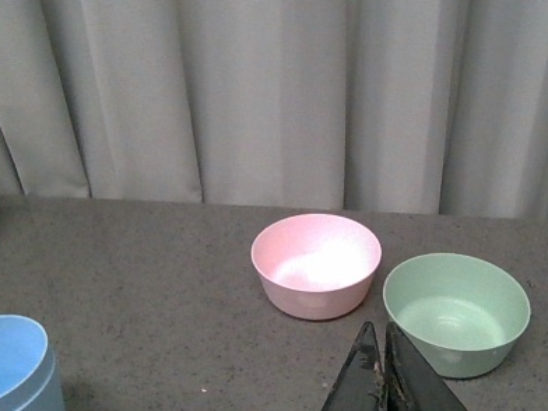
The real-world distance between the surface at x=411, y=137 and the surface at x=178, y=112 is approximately 0.26 meters.
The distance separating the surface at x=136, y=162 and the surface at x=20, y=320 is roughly 0.31 meters.
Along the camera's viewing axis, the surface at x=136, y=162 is 0.66 meters out.
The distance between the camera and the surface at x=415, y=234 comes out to 0.61 meters.
